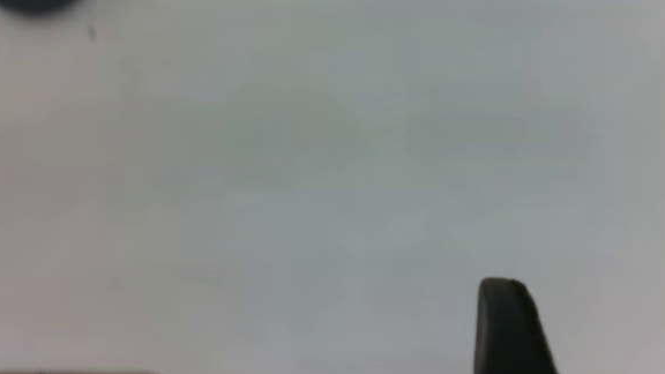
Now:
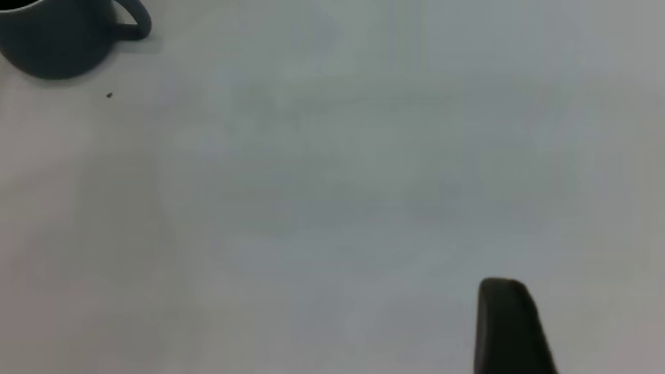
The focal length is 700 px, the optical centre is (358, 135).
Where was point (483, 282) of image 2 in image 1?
on the gripper
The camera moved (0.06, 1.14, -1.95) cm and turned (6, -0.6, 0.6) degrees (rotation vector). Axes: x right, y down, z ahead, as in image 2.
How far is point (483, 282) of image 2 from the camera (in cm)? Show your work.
Match in image 1: it moves with the camera, so can't triangulate
Depth by eye ≈ 42.4 cm
